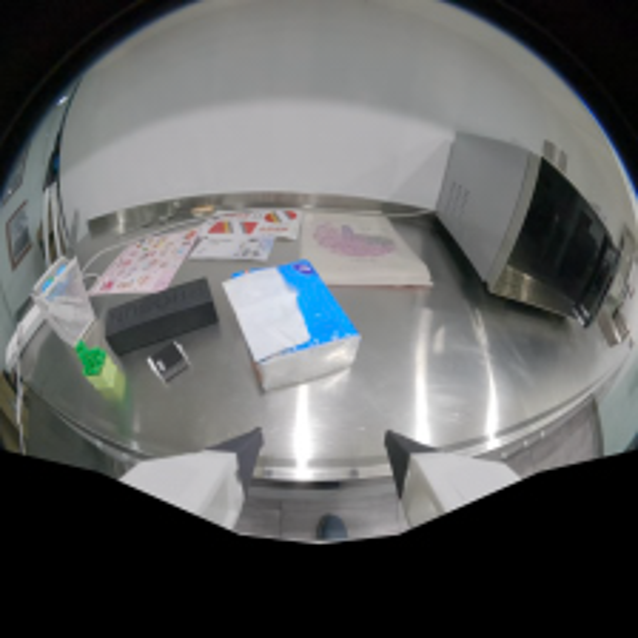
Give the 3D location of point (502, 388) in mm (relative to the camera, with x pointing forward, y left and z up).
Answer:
(252, -242, -90)

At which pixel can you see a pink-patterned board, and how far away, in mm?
[365, 249], 453 mm

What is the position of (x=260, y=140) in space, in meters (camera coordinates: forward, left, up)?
(0.466, 0.140, 0.429)

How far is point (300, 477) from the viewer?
17.9 cm

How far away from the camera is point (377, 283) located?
1.243 feet

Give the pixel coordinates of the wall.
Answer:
(286, 129)

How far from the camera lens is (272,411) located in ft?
0.739

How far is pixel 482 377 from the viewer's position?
26.6 centimetres

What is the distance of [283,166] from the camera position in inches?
20.45

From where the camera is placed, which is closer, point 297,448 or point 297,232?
point 297,448

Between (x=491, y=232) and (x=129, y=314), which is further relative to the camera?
(x=491, y=232)

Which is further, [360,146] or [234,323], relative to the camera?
[360,146]

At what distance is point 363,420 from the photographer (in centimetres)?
22.6

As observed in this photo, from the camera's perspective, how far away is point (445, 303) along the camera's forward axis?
36.9cm

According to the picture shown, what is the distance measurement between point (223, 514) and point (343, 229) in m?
0.527

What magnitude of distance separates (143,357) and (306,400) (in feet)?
0.677

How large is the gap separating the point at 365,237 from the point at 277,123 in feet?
1.155

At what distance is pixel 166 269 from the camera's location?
0.375 m

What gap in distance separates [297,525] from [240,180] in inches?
45.14
